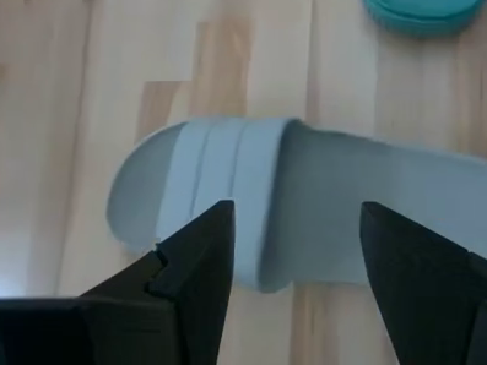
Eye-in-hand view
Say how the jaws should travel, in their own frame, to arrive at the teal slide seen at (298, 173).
Right by 0.012 m; down by 0.043 m; forward by 0.128 m
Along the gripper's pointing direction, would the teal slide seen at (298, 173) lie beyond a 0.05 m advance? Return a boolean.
True
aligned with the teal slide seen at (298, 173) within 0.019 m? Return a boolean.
False
